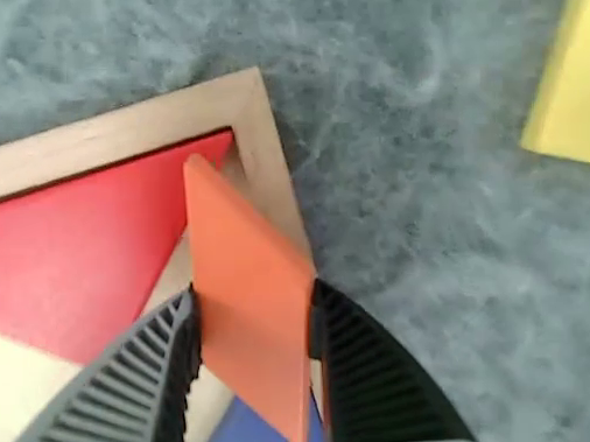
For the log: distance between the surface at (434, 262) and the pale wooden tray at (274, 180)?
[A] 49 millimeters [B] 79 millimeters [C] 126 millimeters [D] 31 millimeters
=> [A]
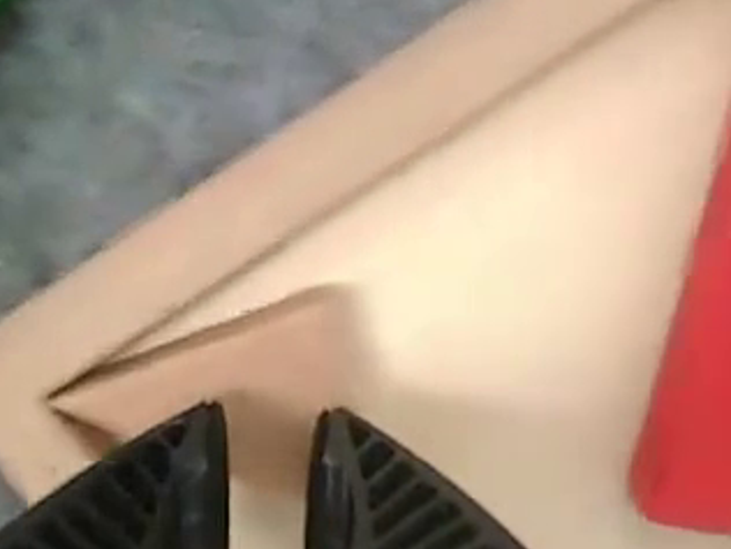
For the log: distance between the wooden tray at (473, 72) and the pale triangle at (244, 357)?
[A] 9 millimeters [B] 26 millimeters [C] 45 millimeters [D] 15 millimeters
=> [C]
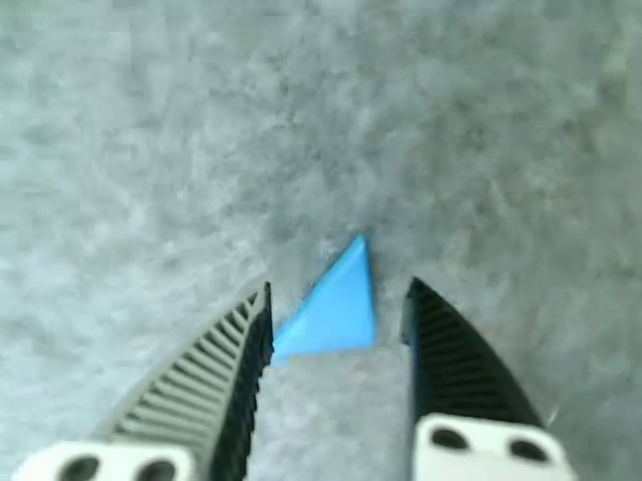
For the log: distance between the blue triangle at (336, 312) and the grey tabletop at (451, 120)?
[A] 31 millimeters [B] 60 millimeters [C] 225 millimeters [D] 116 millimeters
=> [B]
